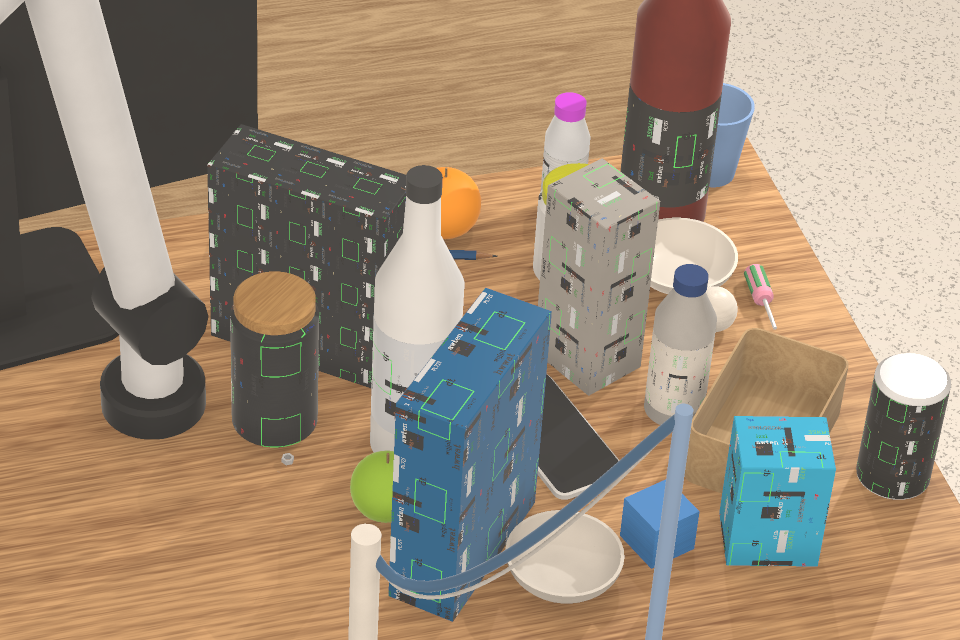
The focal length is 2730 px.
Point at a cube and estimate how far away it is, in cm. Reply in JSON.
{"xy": [648, 520], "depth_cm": 231.2}
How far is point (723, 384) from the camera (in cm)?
245.8
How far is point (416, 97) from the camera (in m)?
2.943
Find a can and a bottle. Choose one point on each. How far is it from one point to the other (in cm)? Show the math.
Can: at (903, 426), depth: about 234.8 cm
Bottle: at (412, 302), depth: about 228.3 cm
Offset across the image: about 43.4 cm
Depth offset = 234.8 - 228.3 = 6.5 cm
Straight-line distance = sqrt(offset across the image^2 + depth offset^2) = sqrt(43.4^2 + 6.5^2) = 43.9 cm
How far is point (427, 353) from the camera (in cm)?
231.7
